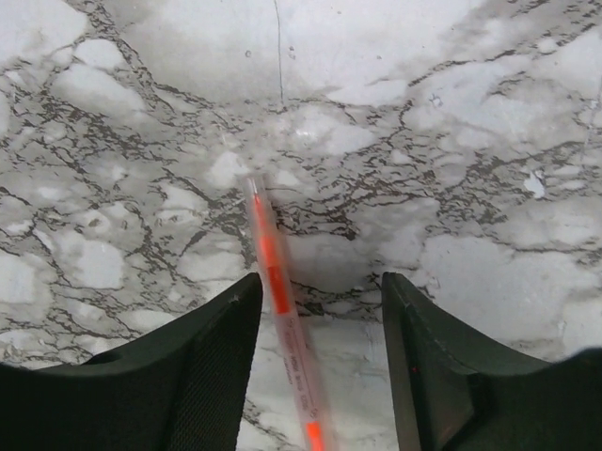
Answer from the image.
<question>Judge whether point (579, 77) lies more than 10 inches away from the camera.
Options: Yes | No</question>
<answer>No</answer>
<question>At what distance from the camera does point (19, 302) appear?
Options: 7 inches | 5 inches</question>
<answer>7 inches</answer>
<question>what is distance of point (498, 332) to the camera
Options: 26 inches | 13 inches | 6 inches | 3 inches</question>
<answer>6 inches</answer>
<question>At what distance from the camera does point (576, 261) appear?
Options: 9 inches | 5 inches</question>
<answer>5 inches</answer>
